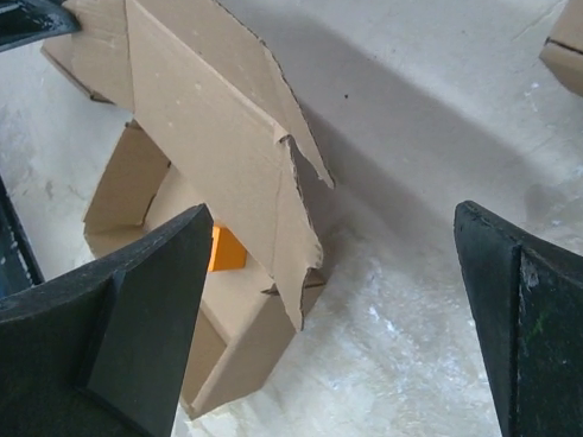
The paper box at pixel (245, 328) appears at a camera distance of 9.8 inches.
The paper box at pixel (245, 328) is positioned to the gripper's left.
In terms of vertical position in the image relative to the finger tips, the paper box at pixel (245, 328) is further down.
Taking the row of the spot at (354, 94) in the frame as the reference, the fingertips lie below it.
